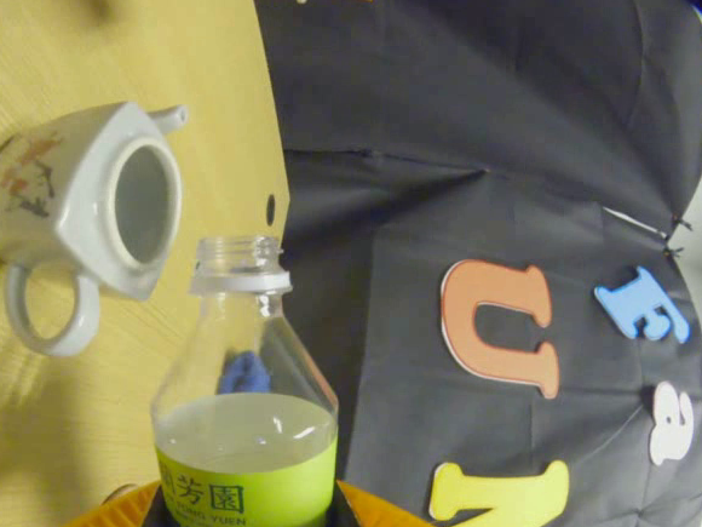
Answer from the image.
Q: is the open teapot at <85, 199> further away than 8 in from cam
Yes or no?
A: no
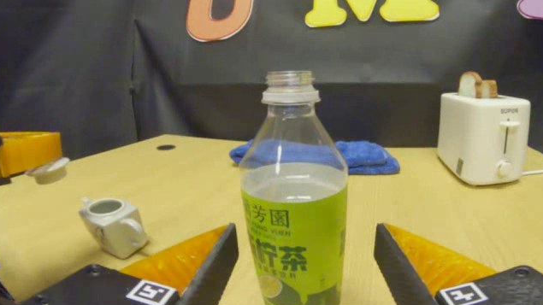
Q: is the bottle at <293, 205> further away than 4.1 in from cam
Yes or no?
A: yes
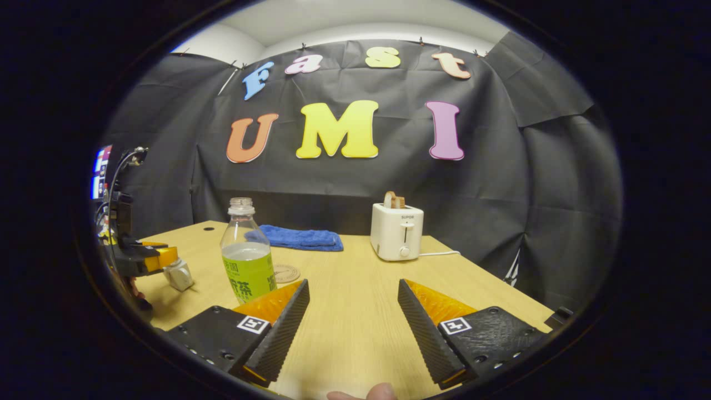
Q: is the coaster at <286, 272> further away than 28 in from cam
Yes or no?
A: no
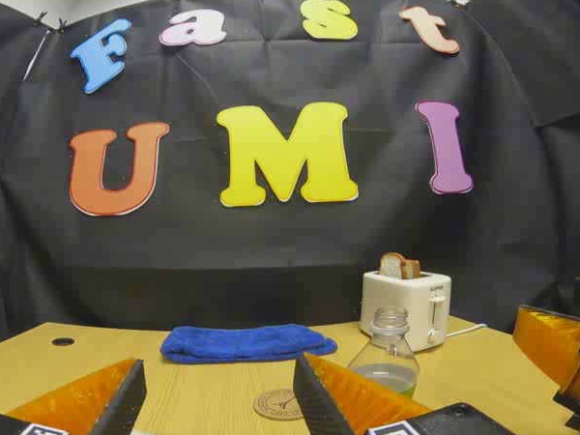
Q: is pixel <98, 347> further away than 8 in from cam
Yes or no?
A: yes
